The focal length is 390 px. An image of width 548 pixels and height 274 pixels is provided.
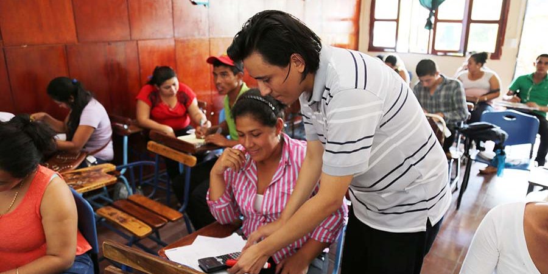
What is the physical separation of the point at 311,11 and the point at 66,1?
3.79 metres

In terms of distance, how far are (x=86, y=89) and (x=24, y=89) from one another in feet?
1.50

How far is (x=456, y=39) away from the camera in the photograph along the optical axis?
6.67 metres

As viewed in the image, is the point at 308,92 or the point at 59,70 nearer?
the point at 308,92

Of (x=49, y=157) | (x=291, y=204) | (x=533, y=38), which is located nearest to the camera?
(x=291, y=204)

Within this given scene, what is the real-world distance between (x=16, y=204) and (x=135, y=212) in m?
0.83

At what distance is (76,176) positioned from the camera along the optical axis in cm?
213

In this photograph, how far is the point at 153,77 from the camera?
3.37 meters

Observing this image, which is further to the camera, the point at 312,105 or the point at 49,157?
the point at 49,157

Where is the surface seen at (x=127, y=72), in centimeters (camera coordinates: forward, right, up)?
(365, -138, 61)

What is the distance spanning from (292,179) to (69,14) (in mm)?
2671

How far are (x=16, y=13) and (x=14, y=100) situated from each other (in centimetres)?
64

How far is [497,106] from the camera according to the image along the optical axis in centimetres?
501

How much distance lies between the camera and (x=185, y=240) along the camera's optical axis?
143 centimetres

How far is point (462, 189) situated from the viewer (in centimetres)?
335

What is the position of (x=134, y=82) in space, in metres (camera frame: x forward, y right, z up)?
(3.73, -1.34, 0.52)

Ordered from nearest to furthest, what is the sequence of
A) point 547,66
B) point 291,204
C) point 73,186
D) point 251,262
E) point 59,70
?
point 251,262, point 291,204, point 73,186, point 59,70, point 547,66

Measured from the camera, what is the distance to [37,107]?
3092 millimetres

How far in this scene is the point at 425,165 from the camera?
111 centimetres

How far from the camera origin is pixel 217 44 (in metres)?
4.50

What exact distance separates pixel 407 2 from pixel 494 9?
4.69 ft

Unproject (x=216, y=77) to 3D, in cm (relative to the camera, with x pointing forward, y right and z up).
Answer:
(292, -43, 45)

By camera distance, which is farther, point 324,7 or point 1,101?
point 324,7
